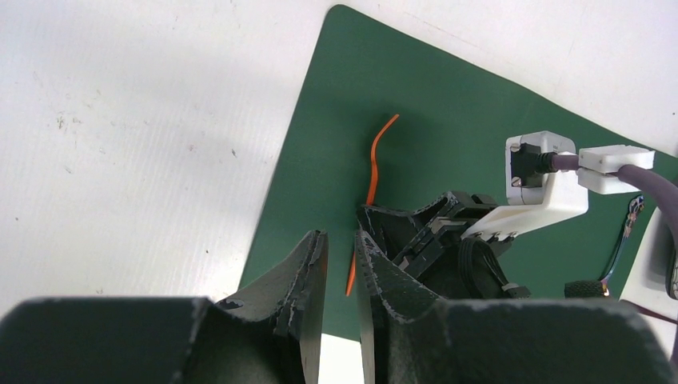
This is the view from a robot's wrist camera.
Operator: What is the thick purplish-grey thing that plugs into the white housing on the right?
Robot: A cable
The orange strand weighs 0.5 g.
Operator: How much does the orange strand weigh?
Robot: 0.5 g
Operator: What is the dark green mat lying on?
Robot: The dark green mat is lying on a white surface.
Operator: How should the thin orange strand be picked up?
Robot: Grip it gently near its middle and lift slowly so it doesn't slip or get pulled taut.
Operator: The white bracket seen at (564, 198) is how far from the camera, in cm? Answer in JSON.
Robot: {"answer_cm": 18.2}
